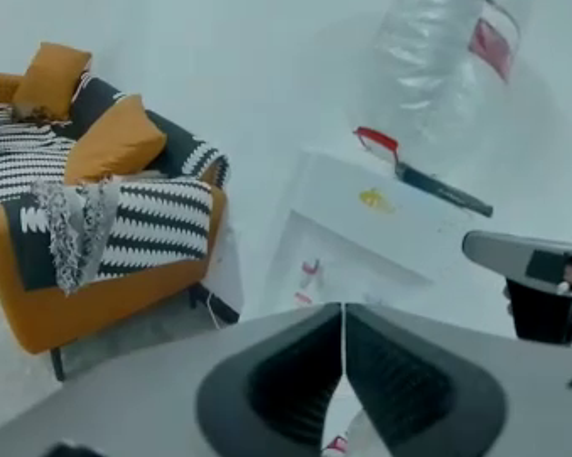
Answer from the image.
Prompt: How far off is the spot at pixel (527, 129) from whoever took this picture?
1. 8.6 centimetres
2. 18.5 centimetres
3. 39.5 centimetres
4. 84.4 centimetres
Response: 3

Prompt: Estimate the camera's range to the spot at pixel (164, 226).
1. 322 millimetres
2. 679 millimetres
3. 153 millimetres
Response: 2

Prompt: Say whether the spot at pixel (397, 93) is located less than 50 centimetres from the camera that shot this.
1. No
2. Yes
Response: 2

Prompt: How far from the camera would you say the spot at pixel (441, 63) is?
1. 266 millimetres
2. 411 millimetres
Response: 1

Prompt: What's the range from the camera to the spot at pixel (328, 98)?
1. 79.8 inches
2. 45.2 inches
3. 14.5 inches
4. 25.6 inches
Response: 4

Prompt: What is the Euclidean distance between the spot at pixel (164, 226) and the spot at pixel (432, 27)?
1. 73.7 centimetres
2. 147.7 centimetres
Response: 1

